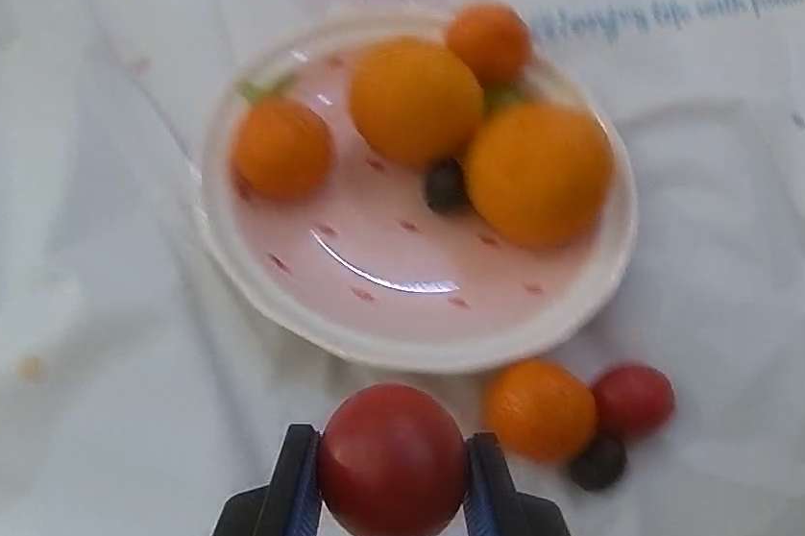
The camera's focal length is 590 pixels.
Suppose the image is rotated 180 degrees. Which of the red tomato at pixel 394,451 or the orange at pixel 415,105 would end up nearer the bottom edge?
The orange.
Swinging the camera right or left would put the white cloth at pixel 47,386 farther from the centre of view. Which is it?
Right.
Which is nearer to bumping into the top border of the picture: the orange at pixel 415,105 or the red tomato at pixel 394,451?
The orange.
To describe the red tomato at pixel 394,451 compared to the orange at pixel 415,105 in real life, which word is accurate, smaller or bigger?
Smaller.
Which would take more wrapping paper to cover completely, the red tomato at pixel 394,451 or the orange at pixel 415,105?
The orange.
